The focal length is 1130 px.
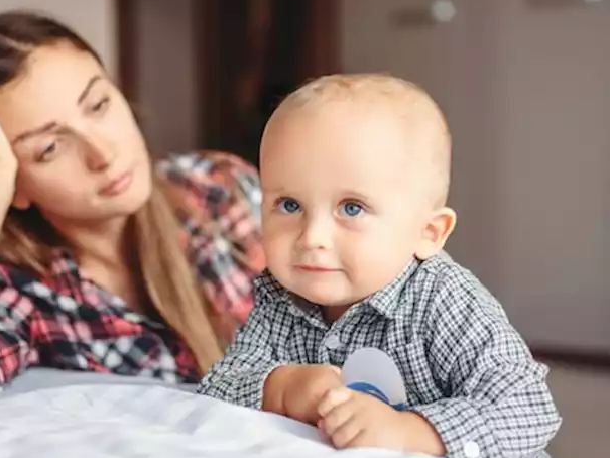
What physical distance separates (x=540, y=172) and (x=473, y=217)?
23 cm

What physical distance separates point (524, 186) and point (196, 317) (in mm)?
2225

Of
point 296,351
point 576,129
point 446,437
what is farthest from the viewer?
point 576,129

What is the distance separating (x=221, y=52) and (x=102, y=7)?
1711 mm

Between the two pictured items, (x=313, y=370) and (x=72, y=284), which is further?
(x=72, y=284)

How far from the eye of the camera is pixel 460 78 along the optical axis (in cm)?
314

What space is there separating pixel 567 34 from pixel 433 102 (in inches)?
97.9

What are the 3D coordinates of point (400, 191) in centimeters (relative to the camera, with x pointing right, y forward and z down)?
(4, 52, -2)

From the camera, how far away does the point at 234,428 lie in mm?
547

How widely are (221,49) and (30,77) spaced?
2.70m

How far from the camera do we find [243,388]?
603 millimetres

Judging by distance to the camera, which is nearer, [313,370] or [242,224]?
[313,370]

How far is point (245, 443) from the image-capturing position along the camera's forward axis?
1.75 feet

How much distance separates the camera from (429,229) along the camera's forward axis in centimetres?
55

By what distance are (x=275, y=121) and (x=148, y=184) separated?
35 centimetres

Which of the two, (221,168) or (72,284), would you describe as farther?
(221,168)

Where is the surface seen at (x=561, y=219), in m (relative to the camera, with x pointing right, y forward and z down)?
(0.67, 2.99, -0.02)

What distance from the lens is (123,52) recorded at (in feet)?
10.4

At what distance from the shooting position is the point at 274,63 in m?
3.44

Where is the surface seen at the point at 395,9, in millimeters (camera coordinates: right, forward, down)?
(259, 3269, -626)

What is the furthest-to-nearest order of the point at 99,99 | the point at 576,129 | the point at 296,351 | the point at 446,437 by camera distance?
the point at 576,129, the point at 99,99, the point at 296,351, the point at 446,437

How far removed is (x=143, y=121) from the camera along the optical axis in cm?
98

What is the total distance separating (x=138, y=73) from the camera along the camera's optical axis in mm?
3321
